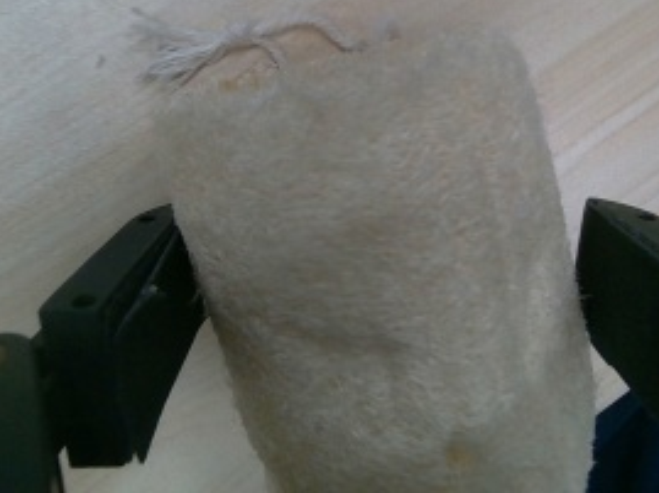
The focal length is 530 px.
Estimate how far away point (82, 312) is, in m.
0.06
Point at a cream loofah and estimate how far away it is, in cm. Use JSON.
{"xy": [361, 172], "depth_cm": 6.5}
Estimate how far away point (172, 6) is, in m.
0.11
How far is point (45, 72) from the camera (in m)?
0.10
